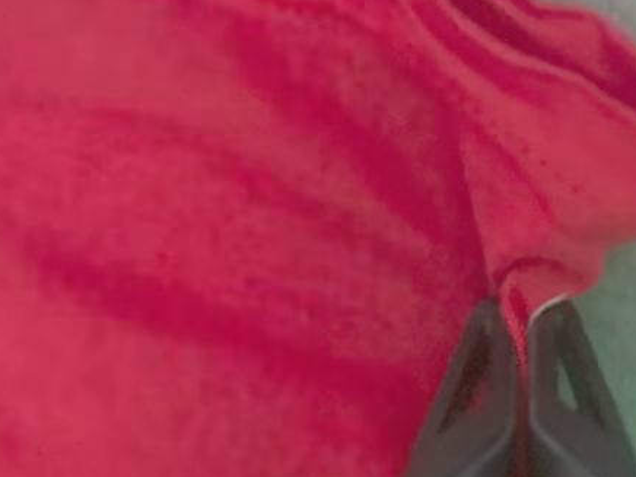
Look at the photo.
Query: Quick one: depth of the surface at [394, 88]? Give it in cm. Reply in plain English.
Result: That's 10.7 cm.
Query: Work out how far the surface at [592, 34] is from the camera's viewpoint. Give it in cm. Reply in plain English.
Result: Estimated at 9.5 cm.
Query: The surface at [285, 110] is how far from the camera? Give it in cm. Reply in plain English.
Result: The depth is 11.2 cm.
Query: Say the depth of the surface at [330, 133]. Give it in cm. Reply in plain English.
Result: Maybe 11.0 cm.
Query: Is the surface at [309, 99] more distant from the camera than 8.2 cm?
Result: yes
Query: At what distance from the camera does the surface at [9, 202] appear? Give it in cm. Reply in plain English.
Result: Approximately 12.3 cm.
Query: Please report the distance between the lens and the surface at [371, 333]. Give it in cm. Reply in plain English.
Result: 10.8 cm from the camera.
